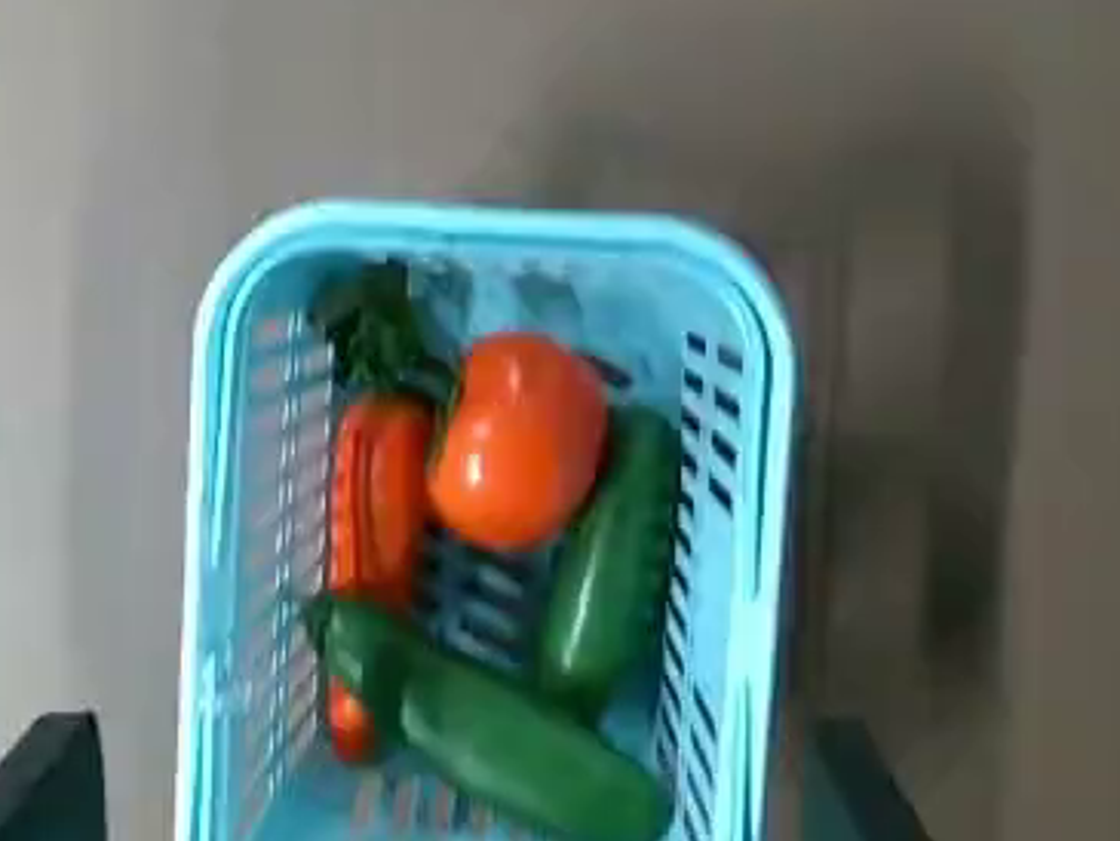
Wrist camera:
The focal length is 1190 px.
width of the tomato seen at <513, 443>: 6.5 centimetres
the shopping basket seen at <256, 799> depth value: 45.0 centimetres
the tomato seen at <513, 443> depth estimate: 46.5 centimetres
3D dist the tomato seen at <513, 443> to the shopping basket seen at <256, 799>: 16.7 centimetres
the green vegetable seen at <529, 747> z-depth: 47.4 centimetres
